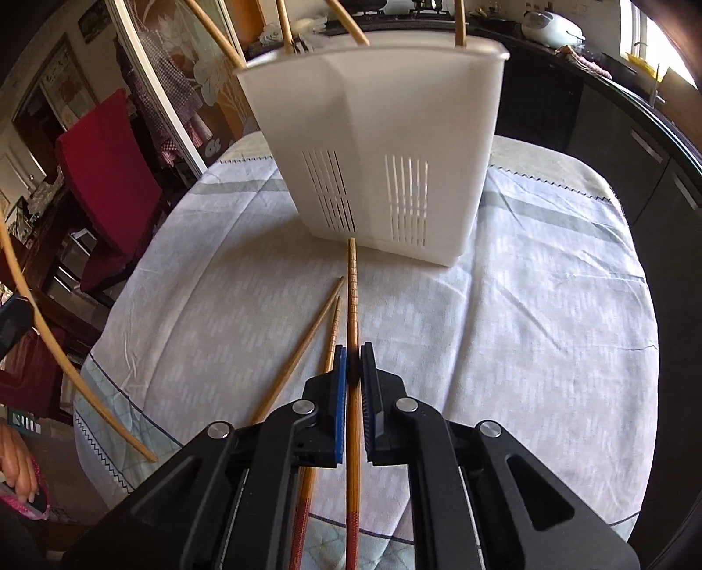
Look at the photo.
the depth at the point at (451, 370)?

about 16.0 centimetres

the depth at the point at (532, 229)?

about 20.0 centimetres

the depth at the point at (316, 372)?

about 17.5 centimetres

